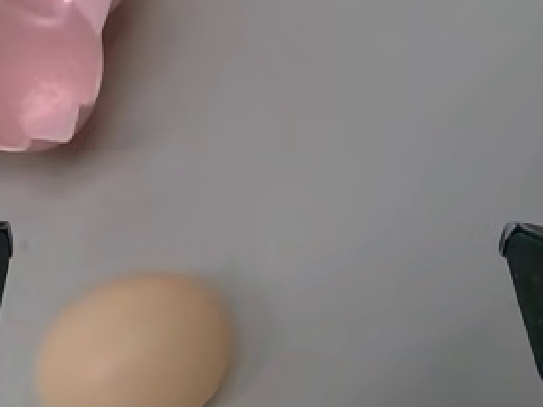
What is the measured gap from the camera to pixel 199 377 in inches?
6.42

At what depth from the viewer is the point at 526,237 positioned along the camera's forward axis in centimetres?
9.7

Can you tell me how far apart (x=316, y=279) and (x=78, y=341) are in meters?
0.064

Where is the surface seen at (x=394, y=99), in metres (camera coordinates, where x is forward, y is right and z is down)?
(0.218, 0.035, -0.030)

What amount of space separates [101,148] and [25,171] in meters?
0.024

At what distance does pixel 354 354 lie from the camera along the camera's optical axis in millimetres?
177

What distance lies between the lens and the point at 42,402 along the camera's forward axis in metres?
0.156

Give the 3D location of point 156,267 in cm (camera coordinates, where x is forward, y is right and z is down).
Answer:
(19.7, -3.1, 1.7)

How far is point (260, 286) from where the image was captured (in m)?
0.191

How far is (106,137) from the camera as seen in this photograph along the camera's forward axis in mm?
223

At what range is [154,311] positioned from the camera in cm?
16.2

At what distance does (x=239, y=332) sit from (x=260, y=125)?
64 millimetres

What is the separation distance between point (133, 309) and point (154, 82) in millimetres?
94

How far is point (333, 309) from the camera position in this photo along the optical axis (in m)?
0.184

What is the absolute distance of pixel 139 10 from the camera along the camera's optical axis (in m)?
0.249

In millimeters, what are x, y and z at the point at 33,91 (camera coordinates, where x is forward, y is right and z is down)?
(218, -72, -34)

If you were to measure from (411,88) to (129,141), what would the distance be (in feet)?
0.274
